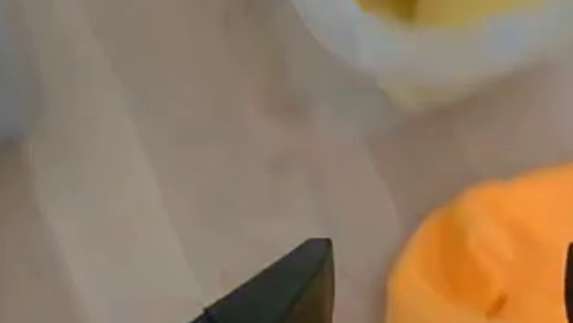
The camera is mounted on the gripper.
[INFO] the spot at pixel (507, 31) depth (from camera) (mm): 157
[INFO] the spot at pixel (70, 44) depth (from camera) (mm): 294
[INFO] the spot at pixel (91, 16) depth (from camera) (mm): 298
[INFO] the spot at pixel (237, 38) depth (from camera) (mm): 299
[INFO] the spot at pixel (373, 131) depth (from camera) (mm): 288
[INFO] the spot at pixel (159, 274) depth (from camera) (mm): 265
